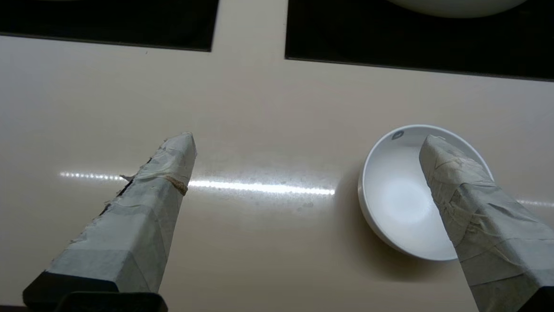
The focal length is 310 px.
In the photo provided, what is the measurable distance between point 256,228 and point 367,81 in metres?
0.21

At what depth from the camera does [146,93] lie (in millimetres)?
345

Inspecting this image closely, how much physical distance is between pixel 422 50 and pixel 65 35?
0.42 metres

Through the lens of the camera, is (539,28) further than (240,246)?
Yes

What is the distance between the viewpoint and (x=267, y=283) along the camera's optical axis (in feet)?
0.92

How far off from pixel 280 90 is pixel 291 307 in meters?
0.22

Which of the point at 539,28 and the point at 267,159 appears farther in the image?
the point at 539,28

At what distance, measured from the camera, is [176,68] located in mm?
358

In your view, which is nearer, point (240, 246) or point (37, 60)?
point (240, 246)

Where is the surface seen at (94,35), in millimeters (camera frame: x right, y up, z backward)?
(-213, 140, -365)

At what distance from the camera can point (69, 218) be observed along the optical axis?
0.29 m

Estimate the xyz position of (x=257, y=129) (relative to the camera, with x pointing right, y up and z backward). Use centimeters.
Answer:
(-2.2, 2.8, -33.5)

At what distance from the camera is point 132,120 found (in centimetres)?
33.2

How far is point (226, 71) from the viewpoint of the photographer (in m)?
0.36

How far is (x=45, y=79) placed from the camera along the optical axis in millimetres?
346

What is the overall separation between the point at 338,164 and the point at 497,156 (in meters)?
0.18

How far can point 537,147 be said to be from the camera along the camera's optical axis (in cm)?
34.1

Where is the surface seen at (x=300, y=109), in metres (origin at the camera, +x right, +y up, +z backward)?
(0.026, 0.051, -0.345)

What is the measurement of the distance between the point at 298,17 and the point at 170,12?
0.514 feet

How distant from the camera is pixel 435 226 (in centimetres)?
28.4

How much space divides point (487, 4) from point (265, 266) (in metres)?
0.40
